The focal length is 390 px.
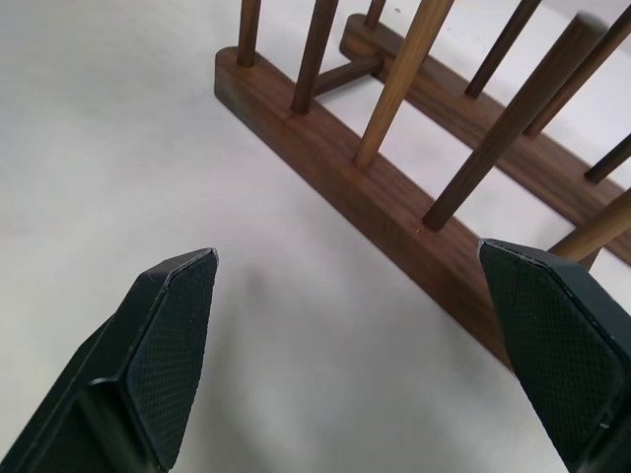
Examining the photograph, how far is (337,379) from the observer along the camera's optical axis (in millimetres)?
123

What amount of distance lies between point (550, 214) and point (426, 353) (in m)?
0.12

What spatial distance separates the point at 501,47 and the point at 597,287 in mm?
181

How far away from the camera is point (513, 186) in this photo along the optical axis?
204 millimetres

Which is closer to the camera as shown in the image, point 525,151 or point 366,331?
point 366,331

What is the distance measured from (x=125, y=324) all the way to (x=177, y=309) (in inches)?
0.48

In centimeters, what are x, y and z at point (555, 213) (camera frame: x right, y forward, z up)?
(12.7, 20.0, 1.2)

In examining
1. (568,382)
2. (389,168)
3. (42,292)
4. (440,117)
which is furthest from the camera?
(440,117)

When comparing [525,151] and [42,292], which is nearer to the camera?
[42,292]

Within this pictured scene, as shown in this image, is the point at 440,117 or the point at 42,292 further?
the point at 440,117

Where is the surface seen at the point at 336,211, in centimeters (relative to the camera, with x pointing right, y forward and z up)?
(1.1, 16.6, 1.0)

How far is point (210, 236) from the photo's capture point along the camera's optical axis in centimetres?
14.3

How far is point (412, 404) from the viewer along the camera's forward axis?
0.401ft

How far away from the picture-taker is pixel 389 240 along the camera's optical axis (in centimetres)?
15.4

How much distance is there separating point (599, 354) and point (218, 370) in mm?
94

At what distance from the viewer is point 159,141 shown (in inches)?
6.54

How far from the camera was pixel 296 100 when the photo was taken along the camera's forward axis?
0.17 m

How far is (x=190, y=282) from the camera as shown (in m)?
0.08

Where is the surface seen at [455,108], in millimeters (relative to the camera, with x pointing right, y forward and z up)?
(80, 212, 70)

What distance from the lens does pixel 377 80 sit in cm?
23.2

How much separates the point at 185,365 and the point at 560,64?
0.376ft

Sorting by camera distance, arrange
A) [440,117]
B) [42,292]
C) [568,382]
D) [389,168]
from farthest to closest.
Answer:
[440,117], [389,168], [42,292], [568,382]

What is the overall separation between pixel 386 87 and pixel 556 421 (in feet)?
0.37
